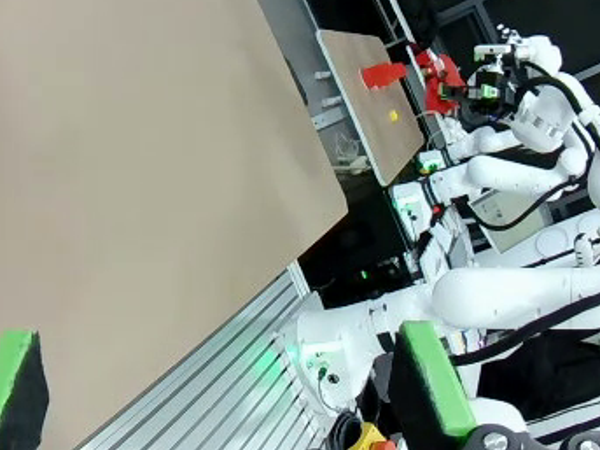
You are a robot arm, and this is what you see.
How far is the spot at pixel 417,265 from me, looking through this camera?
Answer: Approx. 2569mm.
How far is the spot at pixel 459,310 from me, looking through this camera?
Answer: Approx. 1122mm.
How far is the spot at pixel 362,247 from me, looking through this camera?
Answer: Approx. 2465mm.
